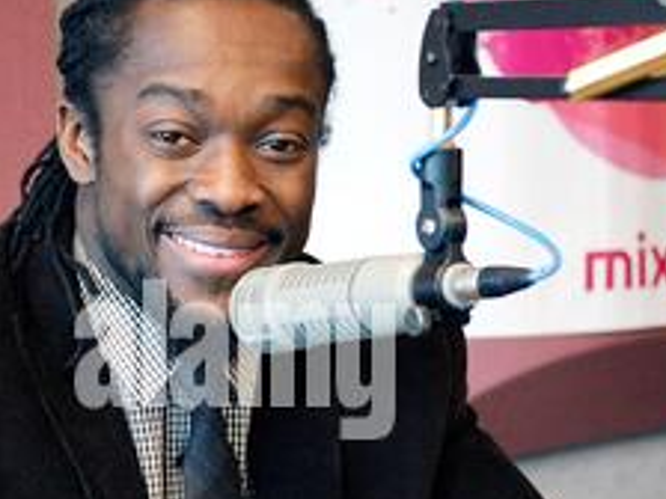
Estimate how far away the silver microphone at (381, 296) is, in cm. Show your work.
Opposite edges: (228, 315), (533, 275)
Physical size across the line of sight ≈ 19.5 cm
Apparent size = √((533 − 228)² + (315 − 275)²) = 308 px
Focal length ≈ 2030 px
Distance from the camera = focal length × physical size / apparent size = 2030 × 19.5 / 308 = 128.5 cm
